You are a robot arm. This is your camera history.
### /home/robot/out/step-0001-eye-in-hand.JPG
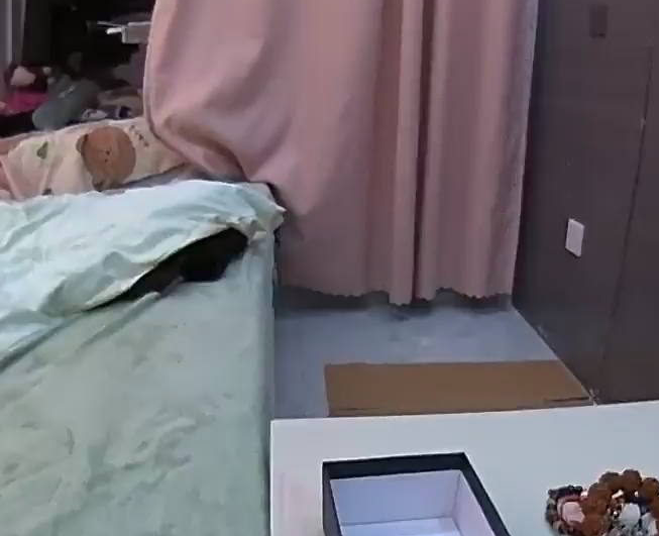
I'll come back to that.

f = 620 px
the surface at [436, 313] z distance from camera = 2.06 meters
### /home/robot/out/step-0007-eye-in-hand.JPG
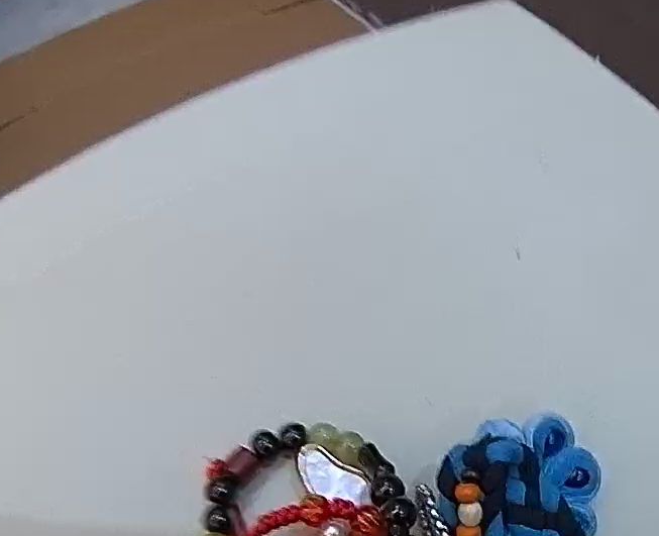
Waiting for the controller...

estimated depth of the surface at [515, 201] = 0.20 meters
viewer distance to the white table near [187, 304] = 0.18 meters
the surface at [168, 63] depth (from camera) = 1.02 meters
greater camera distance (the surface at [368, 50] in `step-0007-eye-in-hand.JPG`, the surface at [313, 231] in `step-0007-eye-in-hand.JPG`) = the surface at [368, 50] in `step-0007-eye-in-hand.JPG`
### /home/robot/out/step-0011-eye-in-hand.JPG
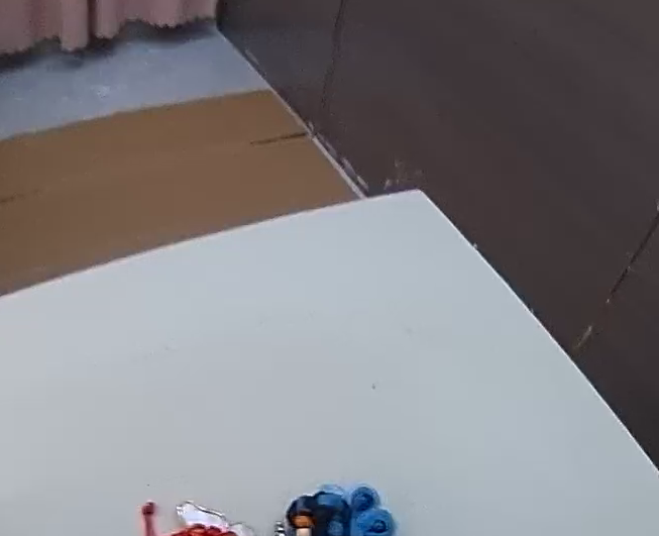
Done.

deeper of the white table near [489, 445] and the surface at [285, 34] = the surface at [285, 34]
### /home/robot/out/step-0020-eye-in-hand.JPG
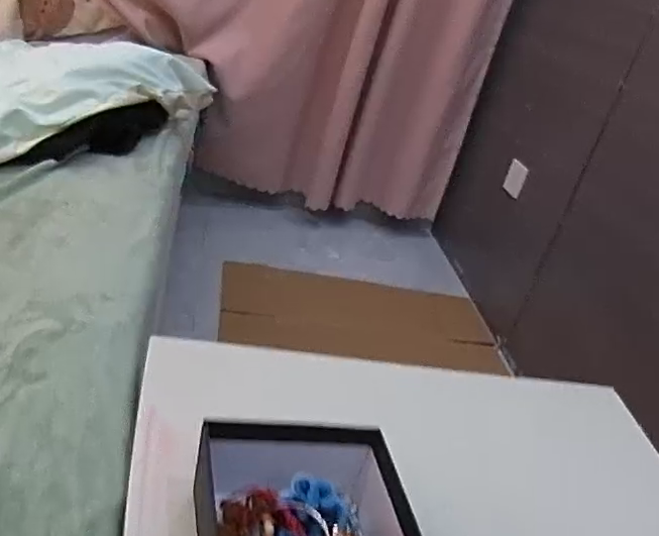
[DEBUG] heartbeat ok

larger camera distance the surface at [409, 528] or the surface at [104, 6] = the surface at [104, 6]
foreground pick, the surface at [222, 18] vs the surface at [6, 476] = the surface at [6, 476]
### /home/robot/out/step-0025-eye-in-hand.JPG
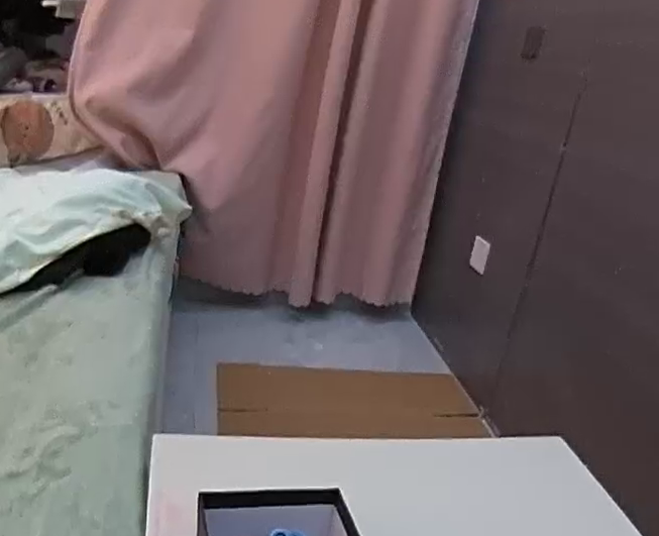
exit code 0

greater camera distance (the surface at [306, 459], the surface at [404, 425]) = the surface at [404, 425]
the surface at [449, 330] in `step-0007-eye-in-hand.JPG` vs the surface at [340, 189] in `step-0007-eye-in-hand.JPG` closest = the surface at [449, 330] in `step-0007-eye-in-hand.JPG`
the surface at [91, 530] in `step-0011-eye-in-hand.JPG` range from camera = 0.21 meters
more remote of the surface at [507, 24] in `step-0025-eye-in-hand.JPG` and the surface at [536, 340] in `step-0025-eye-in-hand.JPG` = the surface at [507, 24] in `step-0025-eye-in-hand.JPG`
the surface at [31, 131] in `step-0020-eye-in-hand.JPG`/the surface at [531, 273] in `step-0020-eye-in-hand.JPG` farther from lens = the surface at [531, 273] in `step-0020-eye-in-hand.JPG`
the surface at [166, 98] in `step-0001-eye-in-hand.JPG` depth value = 1.73 meters
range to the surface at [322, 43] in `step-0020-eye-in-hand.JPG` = 1.70 meters
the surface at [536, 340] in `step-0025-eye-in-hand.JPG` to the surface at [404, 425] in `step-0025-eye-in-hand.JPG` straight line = 0.39 meters
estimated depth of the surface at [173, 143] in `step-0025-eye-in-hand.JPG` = 1.79 meters
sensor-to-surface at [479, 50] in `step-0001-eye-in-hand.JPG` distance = 1.81 meters
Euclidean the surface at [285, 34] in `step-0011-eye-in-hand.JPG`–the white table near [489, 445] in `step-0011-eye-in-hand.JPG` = 1.26 meters
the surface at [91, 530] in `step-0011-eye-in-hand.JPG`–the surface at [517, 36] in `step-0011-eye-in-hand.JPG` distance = 0.75 meters
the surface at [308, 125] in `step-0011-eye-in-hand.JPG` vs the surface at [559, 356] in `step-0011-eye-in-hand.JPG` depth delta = 1.03 meters
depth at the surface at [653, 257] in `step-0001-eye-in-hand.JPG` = 1.23 meters
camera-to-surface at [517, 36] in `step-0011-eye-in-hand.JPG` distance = 0.75 meters
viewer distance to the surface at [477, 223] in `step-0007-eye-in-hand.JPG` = 0.19 meters
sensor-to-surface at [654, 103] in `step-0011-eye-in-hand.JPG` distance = 0.59 meters
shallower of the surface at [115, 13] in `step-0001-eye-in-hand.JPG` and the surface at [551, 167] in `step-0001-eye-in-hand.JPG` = the surface at [551, 167] in `step-0001-eye-in-hand.JPG`
